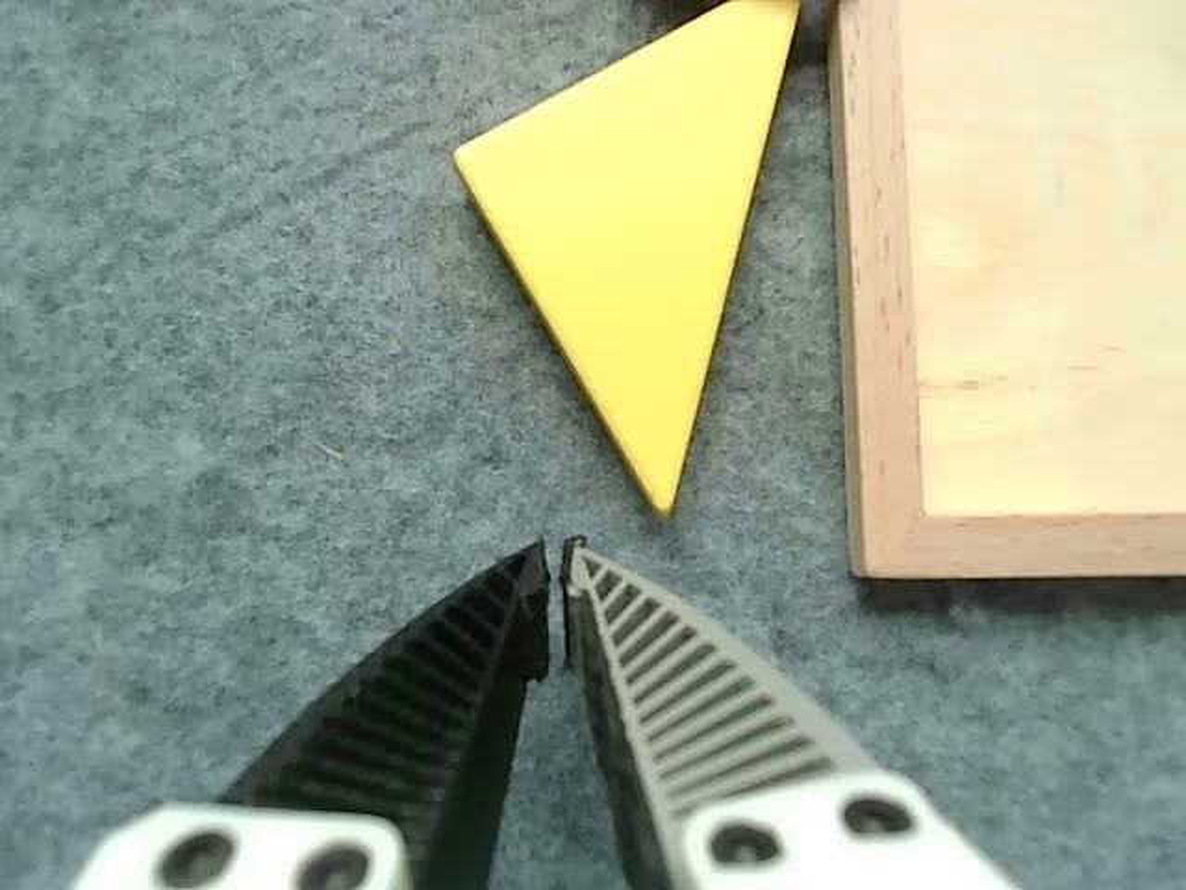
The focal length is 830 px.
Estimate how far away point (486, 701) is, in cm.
9.7
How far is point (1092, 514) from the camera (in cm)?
12.8
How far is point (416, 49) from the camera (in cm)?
14.8
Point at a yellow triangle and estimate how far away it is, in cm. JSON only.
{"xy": [612, 193], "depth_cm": 13.3}
